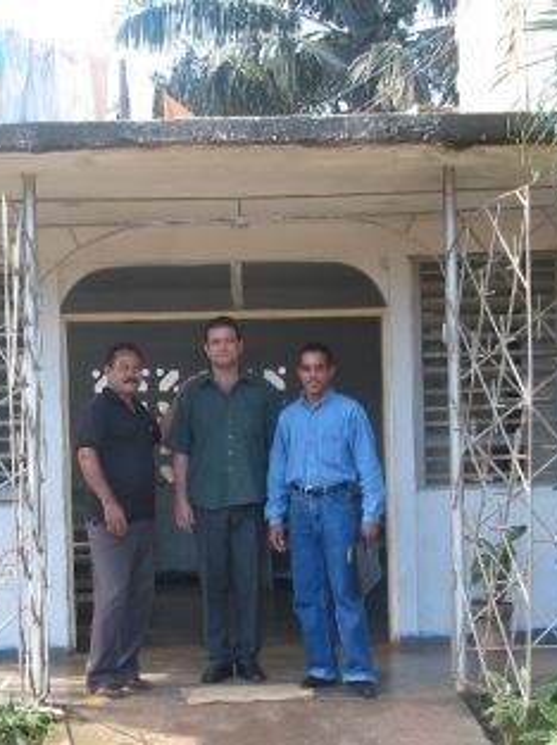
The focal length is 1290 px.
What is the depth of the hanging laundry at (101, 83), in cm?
744.1
